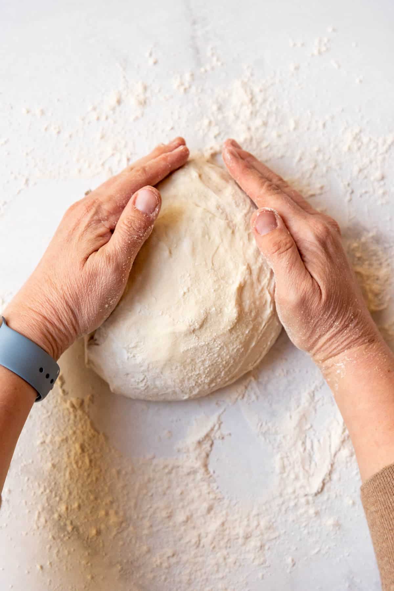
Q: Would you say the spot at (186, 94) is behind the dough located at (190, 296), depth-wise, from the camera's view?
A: Yes.
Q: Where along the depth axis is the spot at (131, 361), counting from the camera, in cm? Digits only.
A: 52.8
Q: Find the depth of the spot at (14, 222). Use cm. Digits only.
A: 59.8
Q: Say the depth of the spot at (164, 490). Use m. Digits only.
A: 0.568
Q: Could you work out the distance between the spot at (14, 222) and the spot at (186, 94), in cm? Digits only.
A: 19.2
